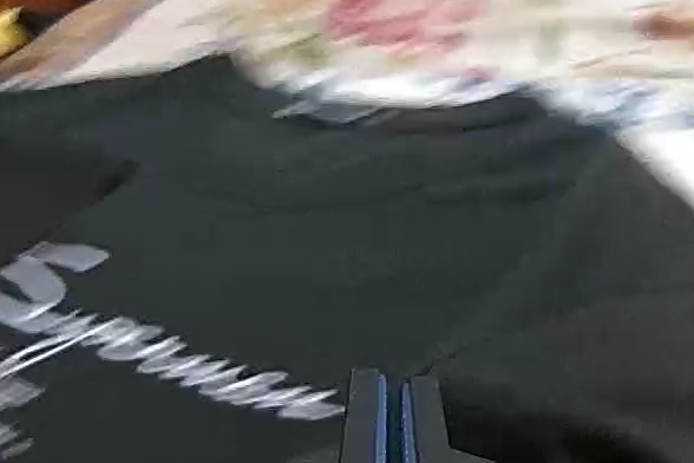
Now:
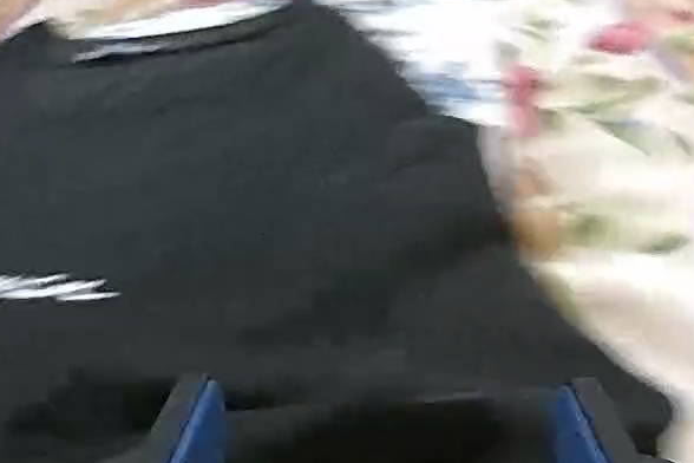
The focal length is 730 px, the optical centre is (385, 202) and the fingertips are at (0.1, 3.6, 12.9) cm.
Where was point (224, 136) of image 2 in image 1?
[453, 248]
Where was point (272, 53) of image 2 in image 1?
[496, 154]
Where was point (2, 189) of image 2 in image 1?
[193, 249]
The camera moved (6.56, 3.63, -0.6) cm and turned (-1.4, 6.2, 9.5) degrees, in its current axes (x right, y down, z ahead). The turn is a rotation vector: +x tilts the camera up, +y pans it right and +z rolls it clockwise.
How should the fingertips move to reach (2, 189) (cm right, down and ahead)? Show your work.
In image 1: (193, 249)
Lens distortion: too large to triangulate
Estimated depth ≈ 30.6 cm
Right of the camera ≈ -17.8 cm
Down from the camera ≈ -0.6 cm
From the fingertips = (right, down, depth) − fingertips = (-17.8, -0.6, 30.6) − (0.1, 3.6, 12.9) = (-17.9, -4.2, 17.7) cm
Between the fingers? no
